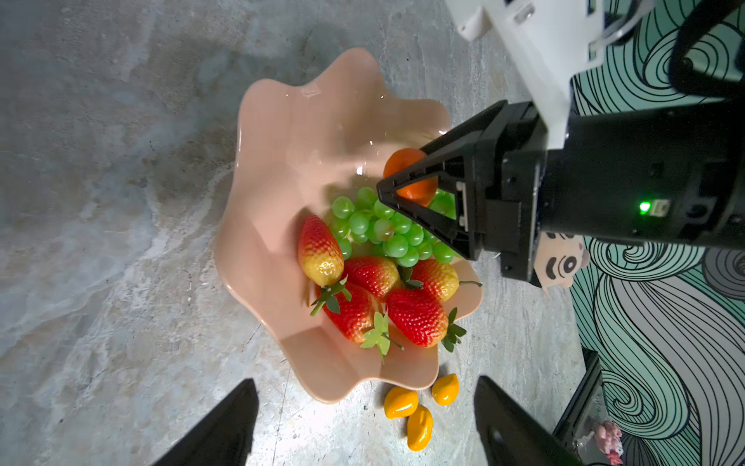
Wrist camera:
Which side of the fruit bowl near <322, 133> are the gripper jaws on in the image, right or left? right
Can you tell me whether the red strawberry near <319, 253> is more than 7.4 cm from the gripper's fingertips in a straight line? Answer yes or no. yes
If you start at the paler strawberry near <435, 274> and move toward the fruit bowl near <322, 133> in the picture, do you go down or up? up
